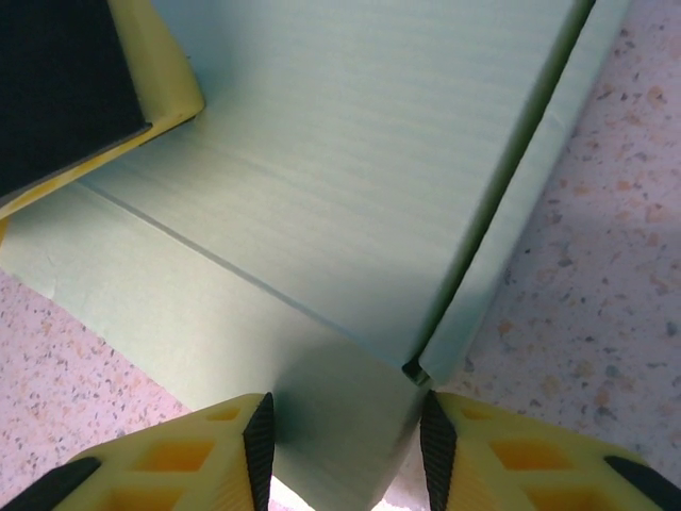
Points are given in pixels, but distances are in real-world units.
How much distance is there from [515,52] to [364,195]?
0.139ft

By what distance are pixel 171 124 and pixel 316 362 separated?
64 millimetres

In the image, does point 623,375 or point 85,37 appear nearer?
point 85,37

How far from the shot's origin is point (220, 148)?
0.11 m

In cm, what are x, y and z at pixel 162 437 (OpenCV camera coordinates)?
(-3.0, 3.0, 7.0)

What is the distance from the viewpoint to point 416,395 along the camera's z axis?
85 millimetres

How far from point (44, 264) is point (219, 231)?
0.248 ft

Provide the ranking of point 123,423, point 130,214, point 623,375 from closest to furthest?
1. point 623,375
2. point 130,214
3. point 123,423

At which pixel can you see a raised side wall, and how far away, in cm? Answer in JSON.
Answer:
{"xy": [511, 202], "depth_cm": 8.4}

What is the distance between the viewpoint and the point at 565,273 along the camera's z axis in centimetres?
10.4

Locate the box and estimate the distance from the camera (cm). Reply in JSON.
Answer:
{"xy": [351, 160], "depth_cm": 9.6}

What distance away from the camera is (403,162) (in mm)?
90

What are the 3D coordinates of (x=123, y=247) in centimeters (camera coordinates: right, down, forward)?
(-6.2, -0.4, 11.8)

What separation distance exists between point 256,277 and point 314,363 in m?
0.03

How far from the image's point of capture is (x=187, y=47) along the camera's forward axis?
0.389 feet

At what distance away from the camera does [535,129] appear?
85mm

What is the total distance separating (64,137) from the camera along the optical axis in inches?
2.76

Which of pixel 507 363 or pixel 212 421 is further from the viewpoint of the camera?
pixel 507 363

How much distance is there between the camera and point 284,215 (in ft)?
0.33
